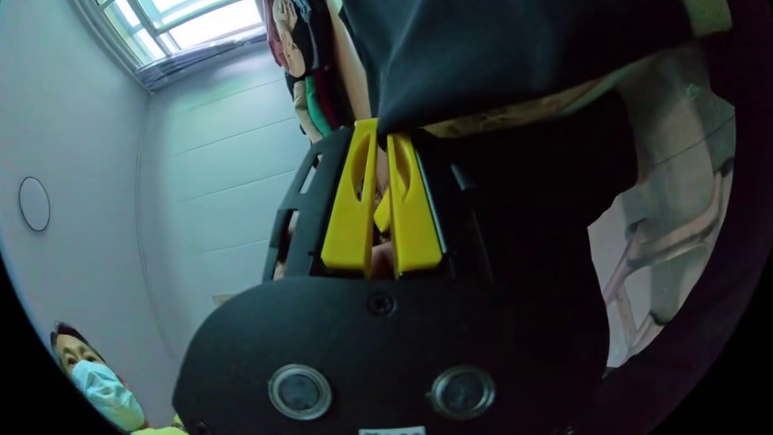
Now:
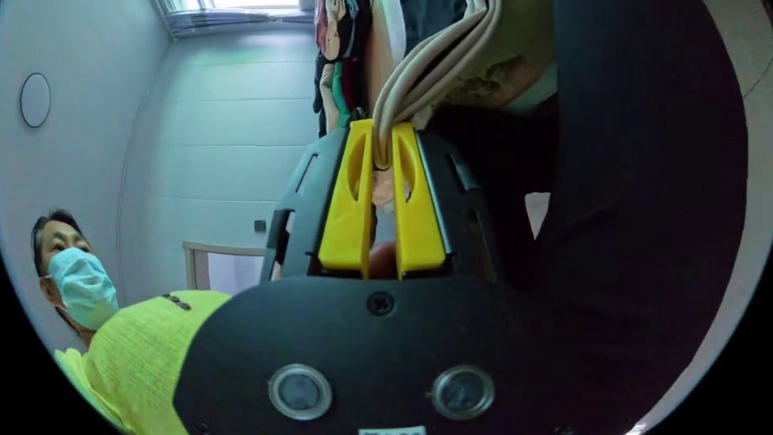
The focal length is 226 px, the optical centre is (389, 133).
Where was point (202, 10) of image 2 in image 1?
[168, 56]
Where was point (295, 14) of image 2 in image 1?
[261, 32]
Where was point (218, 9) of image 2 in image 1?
[184, 50]
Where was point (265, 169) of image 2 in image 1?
[274, 201]
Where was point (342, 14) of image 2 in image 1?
[294, 21]
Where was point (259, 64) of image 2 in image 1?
[240, 94]
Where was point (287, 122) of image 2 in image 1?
[283, 146]
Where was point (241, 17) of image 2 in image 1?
[208, 51]
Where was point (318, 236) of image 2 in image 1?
on the gripper
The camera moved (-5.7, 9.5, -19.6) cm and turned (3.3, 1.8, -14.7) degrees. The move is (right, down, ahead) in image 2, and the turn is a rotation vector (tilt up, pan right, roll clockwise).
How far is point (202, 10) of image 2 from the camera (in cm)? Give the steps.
In image 1: (168, 56)
Lens distortion: too large to triangulate
Depth ≈ 217.2 cm
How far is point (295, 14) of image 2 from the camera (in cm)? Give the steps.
In image 1: (261, 32)
Lens distortion: too large to triangulate
Depth ≈ 255.7 cm
